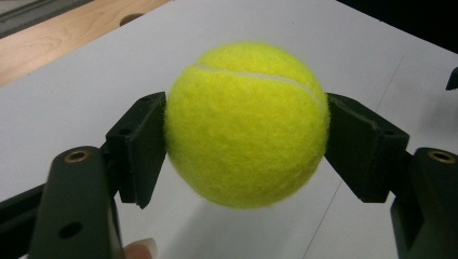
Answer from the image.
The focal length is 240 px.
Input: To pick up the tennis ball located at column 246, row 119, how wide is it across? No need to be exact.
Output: That'd be about 0.07 m.
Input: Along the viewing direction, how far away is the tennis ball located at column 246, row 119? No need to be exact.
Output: I'd say 0.08 m.
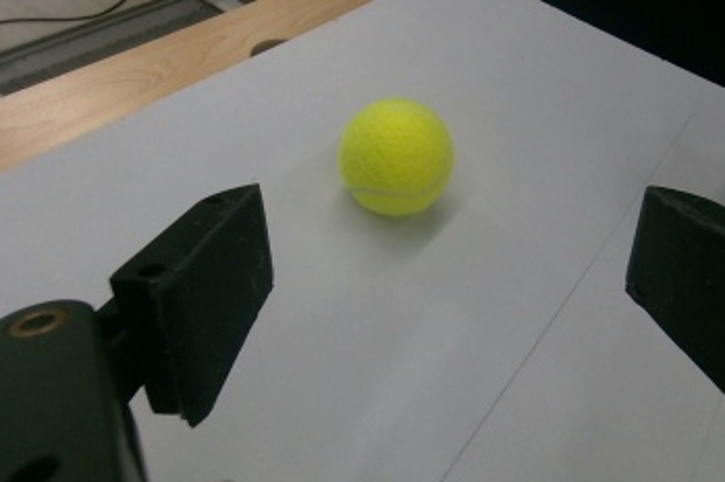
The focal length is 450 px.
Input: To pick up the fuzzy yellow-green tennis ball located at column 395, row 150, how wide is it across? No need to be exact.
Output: That'd be about 0.06 m.
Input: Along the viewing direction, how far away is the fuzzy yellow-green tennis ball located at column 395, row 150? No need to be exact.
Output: I'd say 0.23 m.
